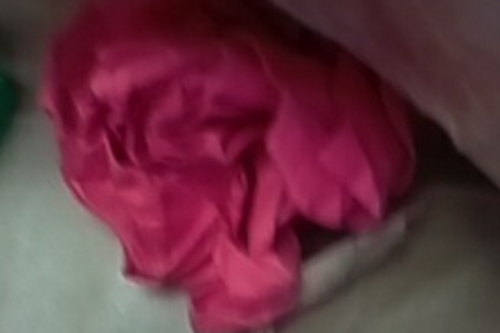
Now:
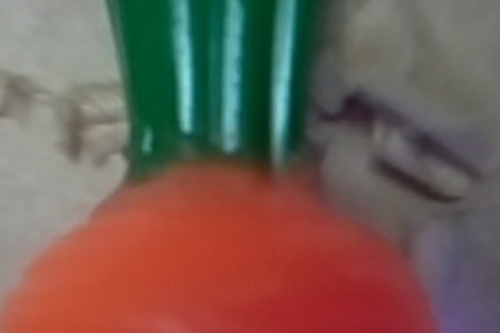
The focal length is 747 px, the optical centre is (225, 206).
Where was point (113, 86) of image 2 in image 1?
out of view
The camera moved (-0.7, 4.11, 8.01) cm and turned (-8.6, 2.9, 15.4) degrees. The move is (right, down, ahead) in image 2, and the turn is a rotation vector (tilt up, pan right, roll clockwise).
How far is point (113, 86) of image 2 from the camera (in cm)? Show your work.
In image 1: out of view, so can't triangulate
Depth by eye ≈ 6.2 cm
